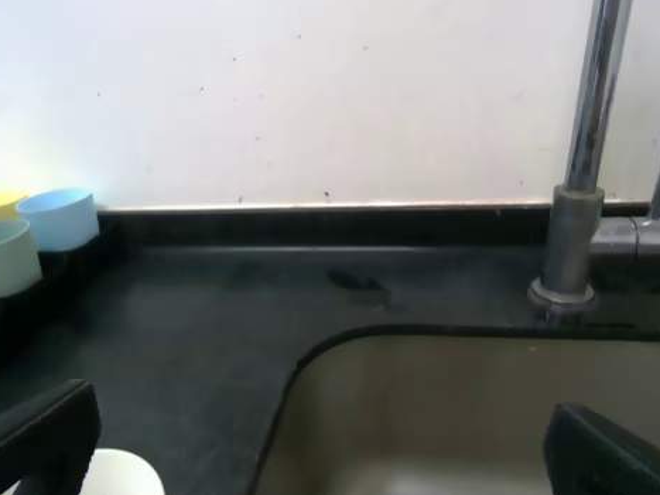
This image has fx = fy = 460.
Q: Range to the spot at column 643, row 205, in cm? Tell me briefly.
A: 43.1 cm.
Q: Which is nearer in depth, the spot at column 517, row 163 or the spot at column 225, row 437? Tell me briefly.
A: The spot at column 225, row 437, it seems.
Q: If I'm looking through this camera, how far away is the spot at column 597, row 166, in cm? Tell me briefly.
A: 34.8 cm, roughly.
Q: Depth reading at the spot at column 469, row 188, in cm? Tell me briefly.
A: I'd estimate 46.6 cm.
